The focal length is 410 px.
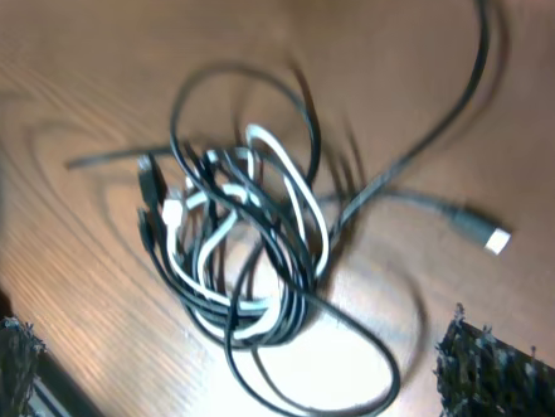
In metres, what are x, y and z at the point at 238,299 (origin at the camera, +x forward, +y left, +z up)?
(0.273, 0.027, -0.061)

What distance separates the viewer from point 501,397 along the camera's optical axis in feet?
0.239

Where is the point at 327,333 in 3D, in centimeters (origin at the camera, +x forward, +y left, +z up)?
(25.7, -3.0, -7.7)

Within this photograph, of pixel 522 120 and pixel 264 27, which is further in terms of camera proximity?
pixel 264 27

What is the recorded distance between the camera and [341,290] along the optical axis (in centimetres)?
25.6

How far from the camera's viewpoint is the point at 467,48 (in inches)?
9.44

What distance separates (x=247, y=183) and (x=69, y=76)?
8.78 inches

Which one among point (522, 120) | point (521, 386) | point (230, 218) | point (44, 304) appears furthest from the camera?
point (44, 304)

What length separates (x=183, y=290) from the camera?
0.280m

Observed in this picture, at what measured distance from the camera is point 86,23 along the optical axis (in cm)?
35.8

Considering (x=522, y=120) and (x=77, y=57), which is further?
(x=77, y=57)

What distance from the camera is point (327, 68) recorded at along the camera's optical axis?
269mm

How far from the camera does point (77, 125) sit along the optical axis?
0.354 m

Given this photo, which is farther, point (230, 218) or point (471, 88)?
point (230, 218)

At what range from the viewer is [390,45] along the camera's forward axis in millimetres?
255

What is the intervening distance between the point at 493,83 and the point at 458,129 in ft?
0.093

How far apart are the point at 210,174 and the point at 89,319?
0.173m

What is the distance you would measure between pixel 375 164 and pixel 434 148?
0.107ft

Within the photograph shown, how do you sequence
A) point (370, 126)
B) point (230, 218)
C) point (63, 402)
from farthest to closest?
point (63, 402), point (230, 218), point (370, 126)

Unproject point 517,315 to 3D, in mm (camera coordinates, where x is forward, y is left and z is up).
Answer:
(222, -121, -55)

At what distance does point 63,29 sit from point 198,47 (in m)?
0.164

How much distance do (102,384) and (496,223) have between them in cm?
31.0

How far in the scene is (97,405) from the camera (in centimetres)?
32.4
